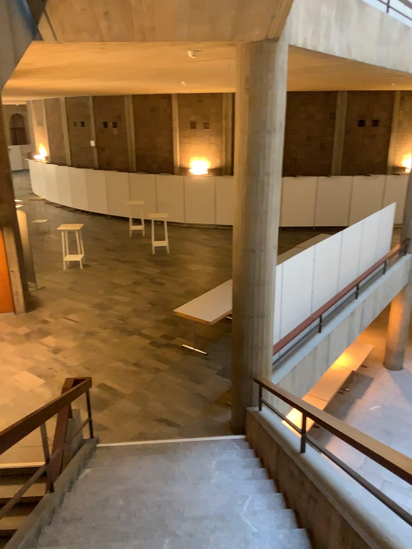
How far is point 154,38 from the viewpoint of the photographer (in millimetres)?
4379

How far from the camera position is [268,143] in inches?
187

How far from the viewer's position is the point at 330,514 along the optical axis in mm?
2730

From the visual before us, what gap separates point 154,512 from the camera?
11.9 feet

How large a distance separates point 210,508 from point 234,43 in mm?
4243

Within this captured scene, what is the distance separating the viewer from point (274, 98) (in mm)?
4605

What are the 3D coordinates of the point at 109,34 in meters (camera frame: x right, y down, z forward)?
(-0.90, -2.20, 4.29)

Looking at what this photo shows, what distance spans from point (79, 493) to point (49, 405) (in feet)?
3.71

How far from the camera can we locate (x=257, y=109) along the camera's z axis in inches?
186

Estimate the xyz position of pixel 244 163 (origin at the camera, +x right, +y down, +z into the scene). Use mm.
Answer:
(425, -1137, 4918)

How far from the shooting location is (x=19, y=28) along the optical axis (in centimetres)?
377

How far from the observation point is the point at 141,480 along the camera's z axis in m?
4.28

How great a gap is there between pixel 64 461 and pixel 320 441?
2.57 meters

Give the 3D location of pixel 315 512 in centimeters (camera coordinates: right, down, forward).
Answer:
(71, 158, 296)

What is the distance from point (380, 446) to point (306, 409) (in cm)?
112

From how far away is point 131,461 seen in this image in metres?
4.82
